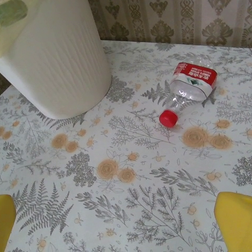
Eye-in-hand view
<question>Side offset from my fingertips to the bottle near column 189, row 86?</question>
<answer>Best guess: 5.9 inches right.</answer>
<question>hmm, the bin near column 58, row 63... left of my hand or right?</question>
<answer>left</answer>
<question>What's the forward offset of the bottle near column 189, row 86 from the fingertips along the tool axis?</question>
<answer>12.5 inches ahead.</answer>
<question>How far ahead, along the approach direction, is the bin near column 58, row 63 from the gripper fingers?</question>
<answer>That'd be 13.0 inches.</answer>
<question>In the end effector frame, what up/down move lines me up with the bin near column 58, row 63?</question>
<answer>Moving 0.6 inches up aligns it.</answer>
